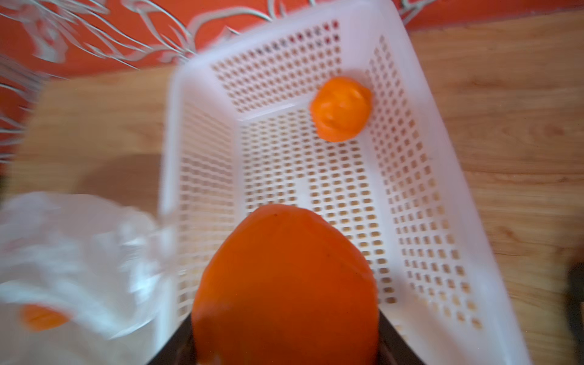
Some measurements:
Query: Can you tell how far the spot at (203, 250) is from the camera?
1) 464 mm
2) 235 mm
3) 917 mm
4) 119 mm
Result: 2)
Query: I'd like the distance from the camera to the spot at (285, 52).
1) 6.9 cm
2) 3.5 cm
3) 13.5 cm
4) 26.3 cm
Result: 4)
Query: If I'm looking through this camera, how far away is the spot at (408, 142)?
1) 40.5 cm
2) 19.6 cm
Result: 2)
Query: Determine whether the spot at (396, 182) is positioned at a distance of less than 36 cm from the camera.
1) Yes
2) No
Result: 1)
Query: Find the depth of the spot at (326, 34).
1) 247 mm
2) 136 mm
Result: 1)
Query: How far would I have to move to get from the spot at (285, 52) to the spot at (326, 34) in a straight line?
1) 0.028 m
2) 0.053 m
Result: 2)
